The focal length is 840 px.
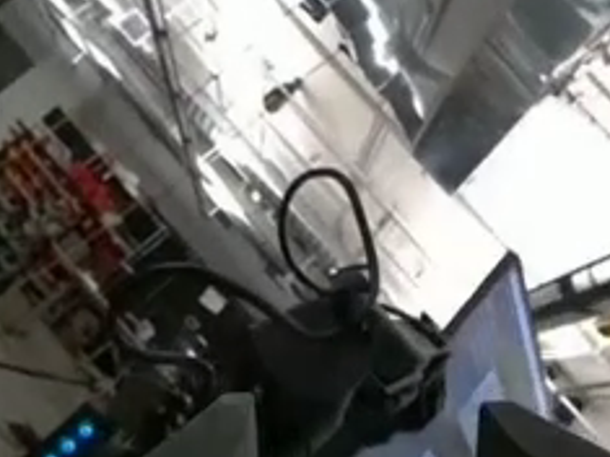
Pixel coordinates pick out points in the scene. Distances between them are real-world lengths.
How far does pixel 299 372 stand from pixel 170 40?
4.601m

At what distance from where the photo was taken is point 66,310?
4.561 meters

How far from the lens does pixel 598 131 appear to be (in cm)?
342.6

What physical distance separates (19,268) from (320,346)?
14.063ft

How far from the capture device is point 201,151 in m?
4.907

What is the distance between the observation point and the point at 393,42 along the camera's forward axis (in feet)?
13.109

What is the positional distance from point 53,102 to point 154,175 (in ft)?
2.243

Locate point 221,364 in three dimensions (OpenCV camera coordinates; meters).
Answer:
(-0.048, 0.079, 0.482)

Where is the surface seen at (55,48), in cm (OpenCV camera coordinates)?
(-140.0, -100.5, 476.7)

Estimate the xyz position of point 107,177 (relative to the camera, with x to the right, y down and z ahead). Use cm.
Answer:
(-109.9, -27.5, 469.2)

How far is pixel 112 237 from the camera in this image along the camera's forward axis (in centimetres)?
464.3

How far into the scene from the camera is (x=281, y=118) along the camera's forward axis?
4.928 metres

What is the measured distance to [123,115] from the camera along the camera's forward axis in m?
4.846

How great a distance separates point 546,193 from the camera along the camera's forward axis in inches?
154.31

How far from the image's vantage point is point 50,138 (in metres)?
4.626
